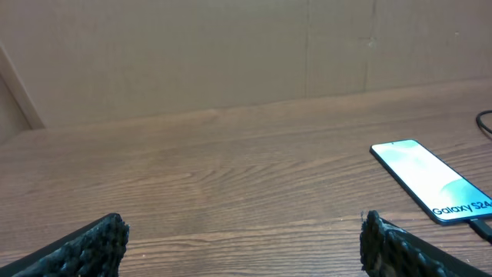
The off-center distance of the phone seen at column 451, row 200 from the gripper centerline is 24.2 cm to the right.
Projected onto the approach axis, the distance from the fingertips to the phone seen at column 451, row 200 comes to 15.9 cm.
